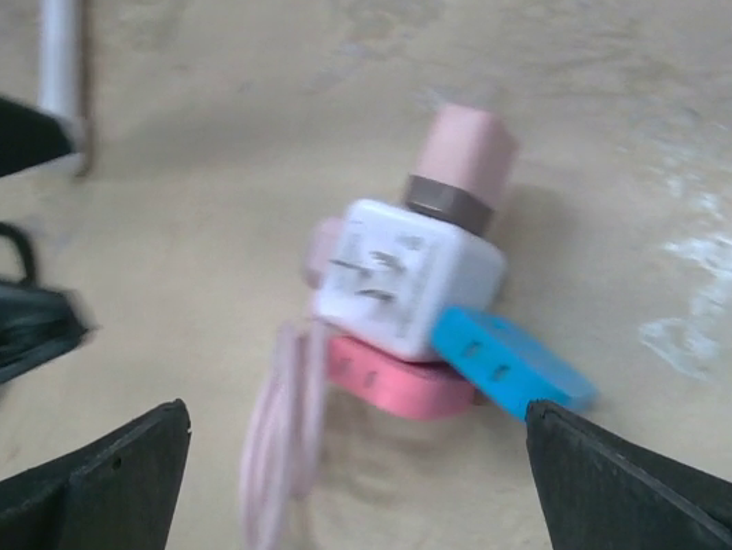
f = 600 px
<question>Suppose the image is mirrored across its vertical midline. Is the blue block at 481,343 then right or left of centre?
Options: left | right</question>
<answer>left</answer>
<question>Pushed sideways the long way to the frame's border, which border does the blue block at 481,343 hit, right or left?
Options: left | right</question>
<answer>left</answer>
